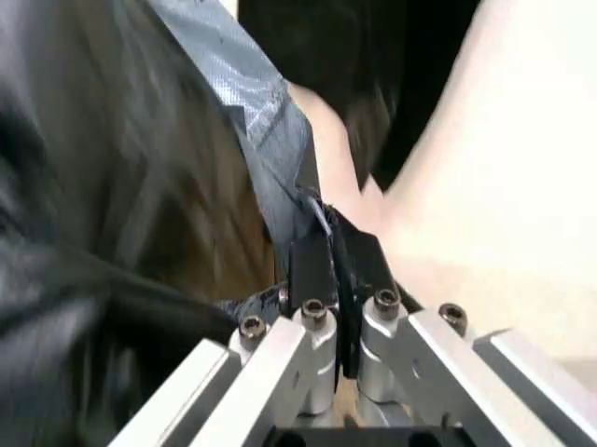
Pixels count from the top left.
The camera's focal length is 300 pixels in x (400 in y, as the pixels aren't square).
Between the spot at pixel x=501, y=108 and the spot at pixel x=321, y=135, the one more in the foreground is the spot at pixel x=501, y=108.
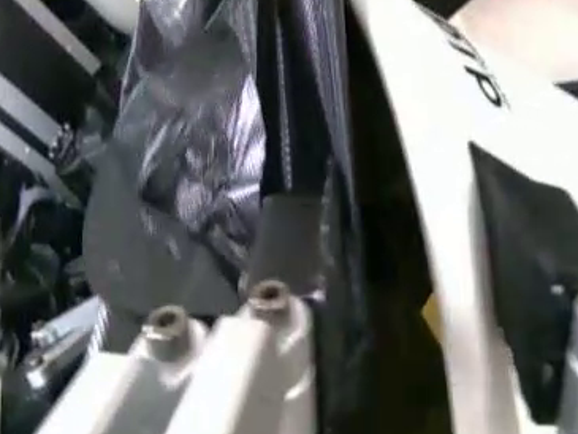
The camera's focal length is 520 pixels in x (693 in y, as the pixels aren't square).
Between the spot at pixel x=524, y=0 and the spot at pixel x=70, y=72, the one more in the foreground is the spot at pixel x=524, y=0.
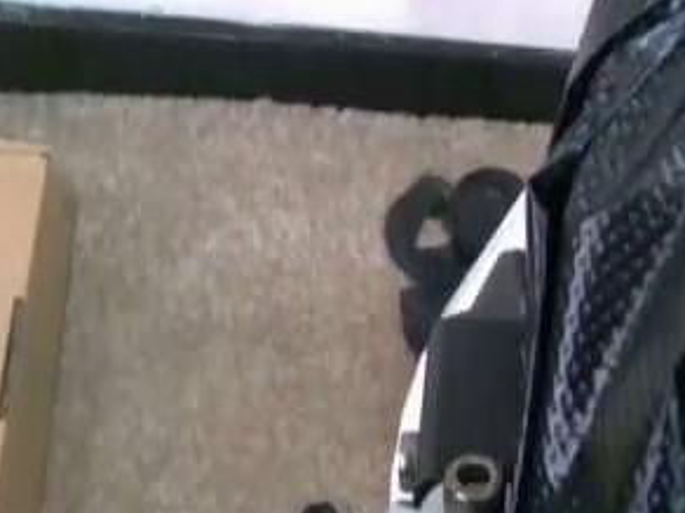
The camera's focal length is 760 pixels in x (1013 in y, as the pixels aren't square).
Between the spot at pixel x=261, y=240 and the spot at pixel x=667, y=507, the one more in the foreground is the spot at pixel x=667, y=507.
